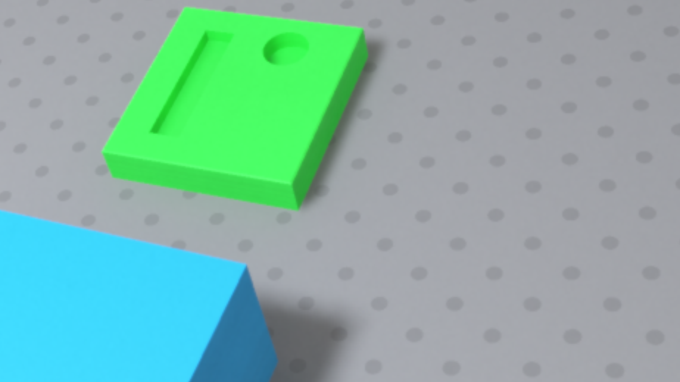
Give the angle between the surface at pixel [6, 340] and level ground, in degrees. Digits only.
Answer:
0
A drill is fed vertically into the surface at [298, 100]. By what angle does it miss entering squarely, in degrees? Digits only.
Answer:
0
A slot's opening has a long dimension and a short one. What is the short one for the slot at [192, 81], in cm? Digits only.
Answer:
1
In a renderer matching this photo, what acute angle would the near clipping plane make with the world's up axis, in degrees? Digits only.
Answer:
49
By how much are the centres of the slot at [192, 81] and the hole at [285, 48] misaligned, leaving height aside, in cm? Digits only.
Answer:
3
